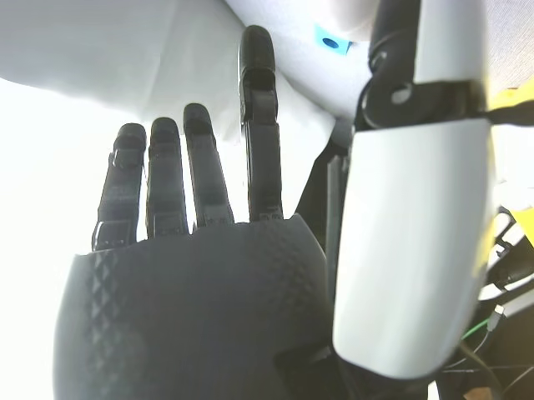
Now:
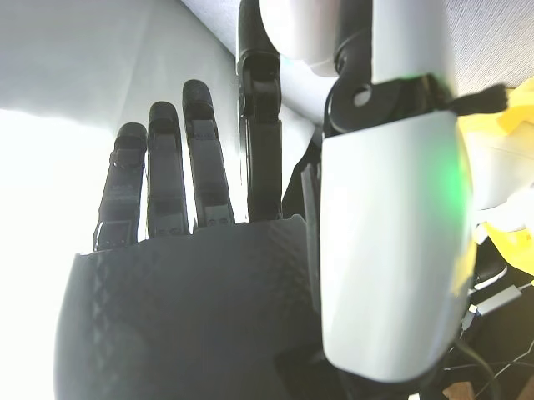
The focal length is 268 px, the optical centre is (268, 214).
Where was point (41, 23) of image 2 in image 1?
[75, 8]
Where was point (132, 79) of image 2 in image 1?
[160, 67]
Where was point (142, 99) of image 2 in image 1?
[169, 88]
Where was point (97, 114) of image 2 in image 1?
[125, 101]
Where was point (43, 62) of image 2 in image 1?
[76, 46]
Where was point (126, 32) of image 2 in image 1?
[155, 21]
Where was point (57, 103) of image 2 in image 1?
[88, 88]
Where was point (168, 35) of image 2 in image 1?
[195, 25]
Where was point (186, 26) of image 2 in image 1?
[213, 16]
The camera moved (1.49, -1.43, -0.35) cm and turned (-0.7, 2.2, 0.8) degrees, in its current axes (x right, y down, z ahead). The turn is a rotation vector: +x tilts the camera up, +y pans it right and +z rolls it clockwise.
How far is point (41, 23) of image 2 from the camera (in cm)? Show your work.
Match in image 1: (75, 8)
Lens distortion: too large to triangulate
Depth: about 18.9 cm
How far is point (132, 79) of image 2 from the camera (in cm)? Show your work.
Match in image 1: (160, 67)
Lens distortion: small
With the camera's turn undone = (160, 67) rotated by (0.7, -2.2, -0.8) degrees = (145, 62)
Parallax in y = 62 - 79 = -17 px
Pixels from centre = 62 - 214 = -152 px
Depth = (focal length * move down - pixels from centre * move ahead) / parallax = (268 * (-1.43) - (-152) * (-0.35)) / (-17) = (-383.24 - 53.2) / (-17) = -436.44 / (-17) = 25.7 cm
